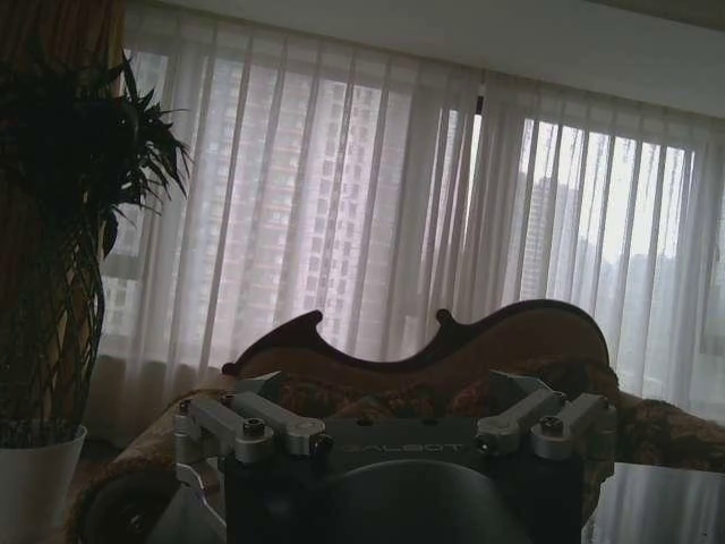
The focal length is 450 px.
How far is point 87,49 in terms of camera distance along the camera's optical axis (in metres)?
2.14

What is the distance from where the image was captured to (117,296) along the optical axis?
2317mm

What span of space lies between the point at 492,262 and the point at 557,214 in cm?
50.4

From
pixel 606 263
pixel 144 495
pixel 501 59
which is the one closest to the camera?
pixel 144 495

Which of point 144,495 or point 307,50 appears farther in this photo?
point 307,50

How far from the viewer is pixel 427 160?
8.276 feet

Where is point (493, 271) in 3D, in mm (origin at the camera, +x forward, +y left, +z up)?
(2578, -738, 36)

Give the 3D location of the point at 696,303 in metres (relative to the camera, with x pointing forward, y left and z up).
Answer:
(2.748, -2.046, -0.158)

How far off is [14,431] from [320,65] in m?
2.16

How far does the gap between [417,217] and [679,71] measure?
1.41m

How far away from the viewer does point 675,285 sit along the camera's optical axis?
107.52 inches

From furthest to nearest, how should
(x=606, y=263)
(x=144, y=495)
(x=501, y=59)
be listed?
(x=606, y=263), (x=501, y=59), (x=144, y=495)

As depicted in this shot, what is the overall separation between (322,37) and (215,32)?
1.854 ft

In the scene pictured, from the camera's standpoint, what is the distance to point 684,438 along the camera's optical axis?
56.17 inches

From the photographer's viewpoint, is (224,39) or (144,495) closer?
(144,495)

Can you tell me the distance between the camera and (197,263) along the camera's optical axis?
2341 millimetres

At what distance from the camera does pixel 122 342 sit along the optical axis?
231.3 cm

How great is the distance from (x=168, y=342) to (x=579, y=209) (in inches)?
96.43

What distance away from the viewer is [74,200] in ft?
5.11

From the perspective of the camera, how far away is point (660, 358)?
2.70 meters

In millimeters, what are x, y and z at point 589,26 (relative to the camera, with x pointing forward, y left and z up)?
(1855, -937, 1049)

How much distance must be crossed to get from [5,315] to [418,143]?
221.8cm

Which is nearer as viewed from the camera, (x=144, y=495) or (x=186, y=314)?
(x=144, y=495)
